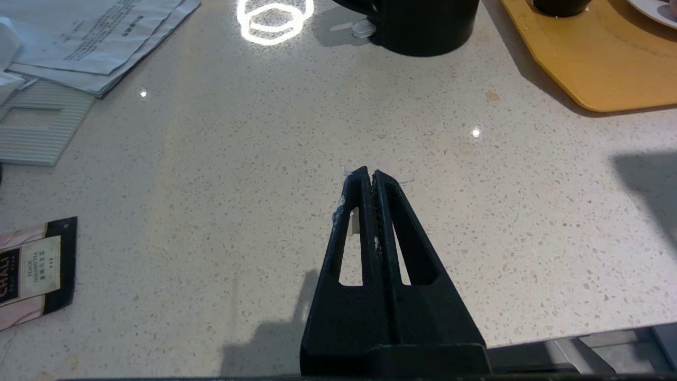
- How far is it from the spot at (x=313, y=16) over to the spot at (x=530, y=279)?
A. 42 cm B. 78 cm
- A
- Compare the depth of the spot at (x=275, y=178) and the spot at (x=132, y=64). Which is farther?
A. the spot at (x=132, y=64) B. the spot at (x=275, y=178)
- A
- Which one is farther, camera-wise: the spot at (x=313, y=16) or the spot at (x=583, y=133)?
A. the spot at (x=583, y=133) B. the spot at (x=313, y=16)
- B
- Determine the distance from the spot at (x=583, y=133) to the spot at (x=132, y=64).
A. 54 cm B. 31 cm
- A
